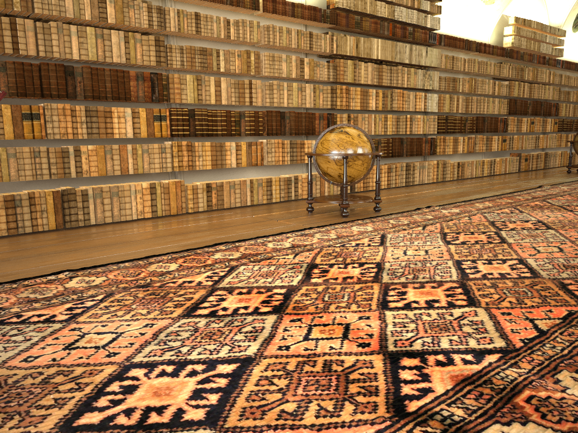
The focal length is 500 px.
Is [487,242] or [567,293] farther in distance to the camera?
[487,242]

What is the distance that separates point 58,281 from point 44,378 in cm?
196

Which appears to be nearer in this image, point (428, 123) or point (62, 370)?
point (62, 370)

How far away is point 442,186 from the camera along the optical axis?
12.1m

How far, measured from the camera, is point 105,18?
7416 millimetres

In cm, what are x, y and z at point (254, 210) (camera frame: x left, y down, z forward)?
(59, -29, 869)

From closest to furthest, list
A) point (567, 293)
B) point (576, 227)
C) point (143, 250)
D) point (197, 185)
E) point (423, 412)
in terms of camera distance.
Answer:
1. point (423, 412)
2. point (567, 293)
3. point (143, 250)
4. point (576, 227)
5. point (197, 185)

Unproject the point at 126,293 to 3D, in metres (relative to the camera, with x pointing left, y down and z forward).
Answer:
(1.31, 0.54, 4.02)

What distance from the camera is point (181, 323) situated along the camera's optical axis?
3.35m

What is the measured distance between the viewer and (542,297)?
3767mm

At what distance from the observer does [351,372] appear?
2.63 m

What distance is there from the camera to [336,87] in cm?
1077

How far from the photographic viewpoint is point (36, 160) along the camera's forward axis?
23.1ft

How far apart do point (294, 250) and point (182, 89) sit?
428 cm

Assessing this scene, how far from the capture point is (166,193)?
7960mm

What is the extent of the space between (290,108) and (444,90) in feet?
16.5

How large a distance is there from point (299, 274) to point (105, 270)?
185 cm

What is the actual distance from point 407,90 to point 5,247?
418 inches

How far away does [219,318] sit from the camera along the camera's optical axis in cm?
346

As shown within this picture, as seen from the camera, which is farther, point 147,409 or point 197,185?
point 197,185

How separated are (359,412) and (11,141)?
7074 millimetres

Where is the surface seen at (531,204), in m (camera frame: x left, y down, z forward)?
(-4.18, -0.37, 8.62)

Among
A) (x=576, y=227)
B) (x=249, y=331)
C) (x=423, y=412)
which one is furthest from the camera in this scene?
(x=576, y=227)
